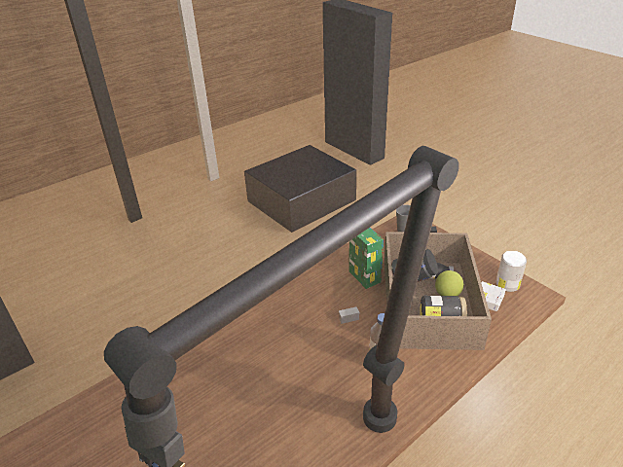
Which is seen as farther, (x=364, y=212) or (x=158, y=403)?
(x=364, y=212)

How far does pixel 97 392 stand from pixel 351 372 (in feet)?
2.130

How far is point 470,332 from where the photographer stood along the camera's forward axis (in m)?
1.401

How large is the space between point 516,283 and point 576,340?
0.877 m

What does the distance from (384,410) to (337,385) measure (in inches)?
6.93

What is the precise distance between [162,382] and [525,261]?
48.10 inches

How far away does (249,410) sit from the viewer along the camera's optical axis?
1321mm

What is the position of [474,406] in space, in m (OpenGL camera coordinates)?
(0.623, -0.659, -1.995)

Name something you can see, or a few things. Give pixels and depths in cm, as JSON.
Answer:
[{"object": "box", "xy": [493, 295], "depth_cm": 157.1}, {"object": "block", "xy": [348, 315], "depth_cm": 152.9}, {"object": "can", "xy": [511, 270], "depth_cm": 156.8}, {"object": "jar", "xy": [443, 305], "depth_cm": 146.3}]

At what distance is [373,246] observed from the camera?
5.143 feet

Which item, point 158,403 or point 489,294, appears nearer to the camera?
point 158,403

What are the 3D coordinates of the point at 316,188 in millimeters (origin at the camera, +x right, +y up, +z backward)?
(32, 246, -2898)

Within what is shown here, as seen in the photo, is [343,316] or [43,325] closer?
[343,316]

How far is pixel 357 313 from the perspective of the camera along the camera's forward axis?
1.535 m

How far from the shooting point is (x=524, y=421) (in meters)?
1.931

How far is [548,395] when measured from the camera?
2017mm

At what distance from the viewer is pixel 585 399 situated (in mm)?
1995

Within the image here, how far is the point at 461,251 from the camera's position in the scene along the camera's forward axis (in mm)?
1705
